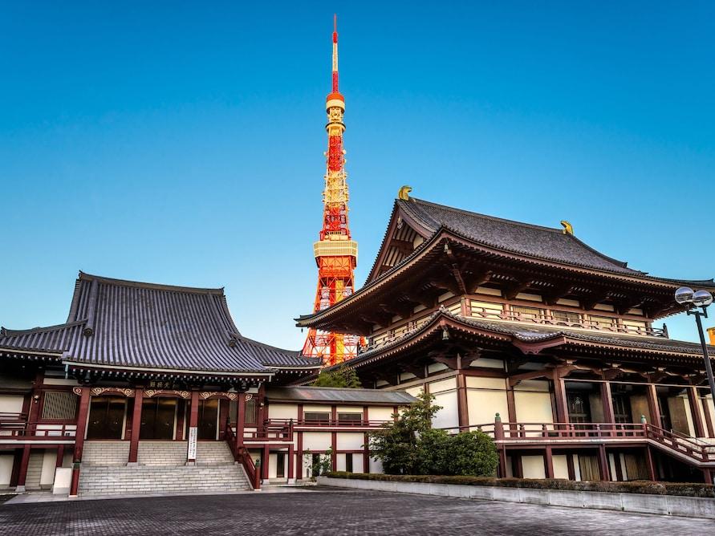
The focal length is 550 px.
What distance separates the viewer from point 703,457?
2269cm

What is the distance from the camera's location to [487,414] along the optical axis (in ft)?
86.2

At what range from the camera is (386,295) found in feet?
108

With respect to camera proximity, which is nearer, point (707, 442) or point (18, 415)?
point (18, 415)

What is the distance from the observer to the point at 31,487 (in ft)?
75.4

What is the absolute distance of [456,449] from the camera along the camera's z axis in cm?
2156

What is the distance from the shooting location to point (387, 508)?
1518 centimetres

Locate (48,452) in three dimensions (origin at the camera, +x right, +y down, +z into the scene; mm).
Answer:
(-13583, 8099, 23792)

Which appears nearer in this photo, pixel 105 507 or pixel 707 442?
pixel 105 507

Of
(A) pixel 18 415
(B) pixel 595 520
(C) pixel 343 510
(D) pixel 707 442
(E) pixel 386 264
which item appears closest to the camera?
(B) pixel 595 520

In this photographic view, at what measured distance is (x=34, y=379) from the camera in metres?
24.6

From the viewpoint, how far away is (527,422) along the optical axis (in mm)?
26097

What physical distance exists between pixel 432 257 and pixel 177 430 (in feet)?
50.3

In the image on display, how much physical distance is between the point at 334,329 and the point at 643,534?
29696 mm

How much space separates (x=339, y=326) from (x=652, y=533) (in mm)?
29188

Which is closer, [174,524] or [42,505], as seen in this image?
[174,524]

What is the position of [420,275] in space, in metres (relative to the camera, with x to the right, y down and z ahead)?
(3.44, 0.42, 29.67)

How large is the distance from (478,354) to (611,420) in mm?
6687

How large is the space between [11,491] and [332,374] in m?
18.4

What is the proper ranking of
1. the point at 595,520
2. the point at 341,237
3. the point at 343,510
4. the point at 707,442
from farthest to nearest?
the point at 341,237 > the point at 707,442 > the point at 343,510 > the point at 595,520

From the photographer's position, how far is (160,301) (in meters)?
32.8

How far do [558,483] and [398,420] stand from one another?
32.5 feet

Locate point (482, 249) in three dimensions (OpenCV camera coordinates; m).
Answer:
(6.04, -0.87, 26.42)
